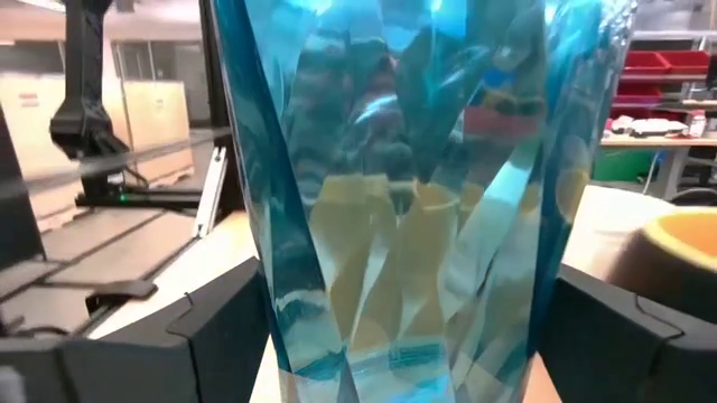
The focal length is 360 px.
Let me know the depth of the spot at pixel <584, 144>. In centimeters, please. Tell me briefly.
The camera is 6.5 cm from the spot at pixel <584, 144>.
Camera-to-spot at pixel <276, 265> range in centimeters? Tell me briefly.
Approximately 7.5 cm.
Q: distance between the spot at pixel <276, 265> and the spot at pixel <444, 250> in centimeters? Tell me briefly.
Estimated: 3.4 cm.
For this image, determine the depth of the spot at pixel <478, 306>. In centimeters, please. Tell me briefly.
About 7.4 cm.
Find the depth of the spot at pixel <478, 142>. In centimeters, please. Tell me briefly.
6.3 cm or so.
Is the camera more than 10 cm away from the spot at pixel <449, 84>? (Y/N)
N
